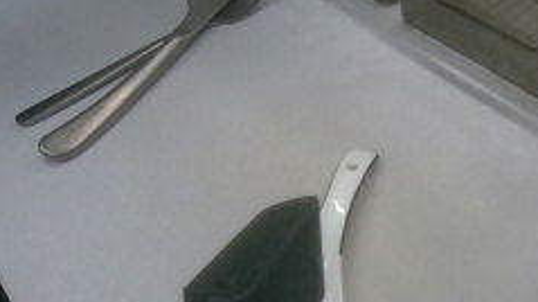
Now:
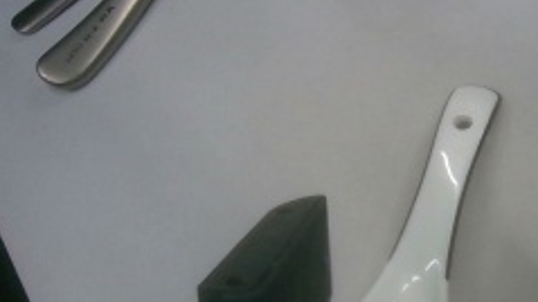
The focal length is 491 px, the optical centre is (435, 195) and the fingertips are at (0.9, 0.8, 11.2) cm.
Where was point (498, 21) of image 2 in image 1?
[377, 114]
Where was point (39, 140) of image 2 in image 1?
[30, 195]
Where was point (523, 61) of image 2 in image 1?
[392, 136]
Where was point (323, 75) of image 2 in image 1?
[257, 148]
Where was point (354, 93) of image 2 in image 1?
[279, 158]
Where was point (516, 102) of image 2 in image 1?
[387, 160]
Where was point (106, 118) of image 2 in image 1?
[90, 178]
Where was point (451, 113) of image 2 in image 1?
[345, 162]
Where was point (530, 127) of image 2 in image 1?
[396, 173]
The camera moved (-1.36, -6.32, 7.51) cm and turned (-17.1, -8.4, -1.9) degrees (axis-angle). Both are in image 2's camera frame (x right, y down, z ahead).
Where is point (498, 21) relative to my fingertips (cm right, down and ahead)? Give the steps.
Same point in image 1: (377, 114)
Lens distortion: small
Without the rotation = (377, 114) rotated by (17.1, 8.4, 1.9) degrees = (453, -49)
Parallax in y = -49 - 21 = -70 px
Pixels from centre = -49 - 195 = -244 px
Depth = (focal length * move down - pixels from centre * move ahead) / parallax = (491 * (-6.32) - (-244) * 7.51) / (-70) = (-3103.12 - (-1832.44)) / (-70) = -1270.68 / (-70) = 18.2 cm
Right of the camera = (x - centre x) * depth / focal length = (498 - 435) * 18.2 / 491 = 2.3 cm
Down from the camera = (y - centre y) * depth / focal length = (21 - 195) * 18.2 / 491 = -6.4 cm
From the fingertips = (right, down, depth) - fingertips = (2.3, -6.4, 18.2) - (0.9, 0.8, 11.2) = (1.4, -7.2, 7.0) cm
Would closing now pinch that exact spot? no
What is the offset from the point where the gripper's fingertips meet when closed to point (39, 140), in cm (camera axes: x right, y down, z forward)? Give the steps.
Same point in image 1: (30, 195)
Lens distortion: small
Without the rotation = (30, 195) rotated by (17.1, 8.4, 1.9) degrees = (126, 40)
Parallax in y = 40 - 140 = -100 px
Pixels from centre = 40 - 195 = -155 px
Depth = (focal length * move down - pixels from centre * move ahead) / parallax = (491 * (-6.32) - (-155) * 7.51) / (-100) = (-3103.12 - (-1164.05)) / (-100) = -1939.07 / (-100) = 19.4 cm
Right of the camera ≈ -15.8 cm
Down from the camera ≈ -2.2 cm
From the fingertips = (right, down, depth) - fingertips = (-15.8, -2.2, 19.4) - (0.9, 0.8, 11.2) = (-16.7, -3.0, 8.2) cm
Would closing now pinch that exact spot? no
